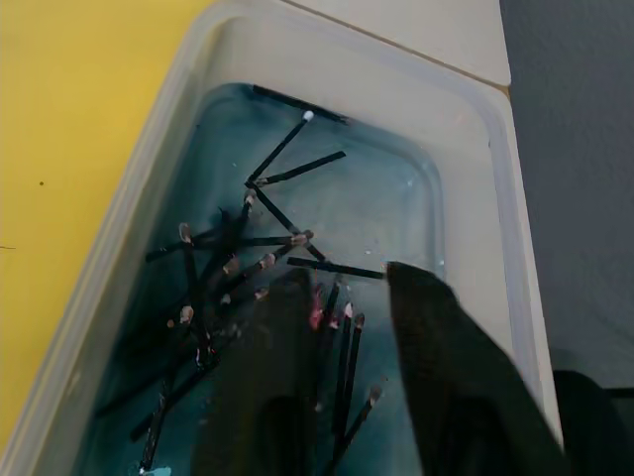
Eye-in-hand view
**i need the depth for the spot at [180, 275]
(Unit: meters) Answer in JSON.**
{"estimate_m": 0.143}

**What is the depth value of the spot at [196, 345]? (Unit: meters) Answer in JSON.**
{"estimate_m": 0.134}

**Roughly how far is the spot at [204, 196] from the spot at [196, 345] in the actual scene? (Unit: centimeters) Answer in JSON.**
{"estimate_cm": 5.9}

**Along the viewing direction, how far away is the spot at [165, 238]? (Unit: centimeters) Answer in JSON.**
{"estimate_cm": 14.7}

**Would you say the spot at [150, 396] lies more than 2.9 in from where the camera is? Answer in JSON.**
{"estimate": true}

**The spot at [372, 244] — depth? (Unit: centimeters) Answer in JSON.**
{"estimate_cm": 18.4}

